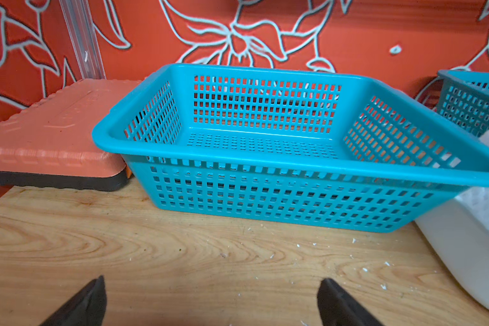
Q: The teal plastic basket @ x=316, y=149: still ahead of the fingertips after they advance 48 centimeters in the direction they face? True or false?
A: False
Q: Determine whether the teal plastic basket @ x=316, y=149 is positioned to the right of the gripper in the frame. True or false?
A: True
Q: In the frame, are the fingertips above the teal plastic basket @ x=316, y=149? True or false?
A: False
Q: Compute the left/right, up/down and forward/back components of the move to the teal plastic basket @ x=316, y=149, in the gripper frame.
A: Right: 17.7 centimeters, then down: 5.2 centimeters, then forward: 27.9 centimeters
